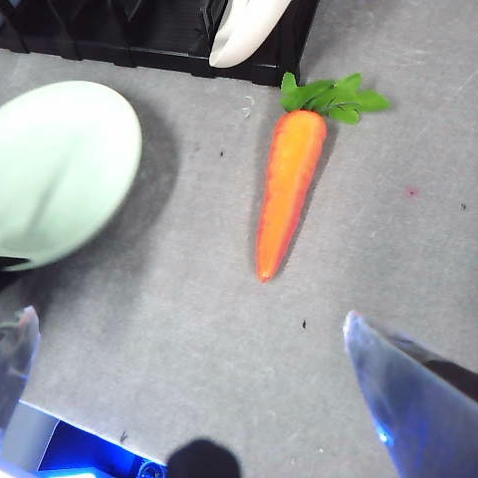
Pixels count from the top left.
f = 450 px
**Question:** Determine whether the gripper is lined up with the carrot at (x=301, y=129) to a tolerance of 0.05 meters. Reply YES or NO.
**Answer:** NO

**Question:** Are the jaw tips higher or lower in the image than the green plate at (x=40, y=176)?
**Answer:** In the image, the jaw tips appear lower than the green plate at (x=40, y=176).

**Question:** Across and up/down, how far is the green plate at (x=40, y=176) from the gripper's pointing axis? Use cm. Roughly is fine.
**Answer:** It's 15 centimeters left and 3 centimeters down.

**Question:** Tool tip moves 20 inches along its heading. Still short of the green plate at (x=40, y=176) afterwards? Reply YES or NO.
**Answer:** NO

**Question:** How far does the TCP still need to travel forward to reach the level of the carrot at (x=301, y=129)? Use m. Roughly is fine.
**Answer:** The carrot at (x=301, y=129) is 0.24 meters ahead.

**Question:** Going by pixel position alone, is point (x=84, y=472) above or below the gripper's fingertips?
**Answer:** Point (x=84, y=472) appears below the gripper's fingertips in the 2D image.

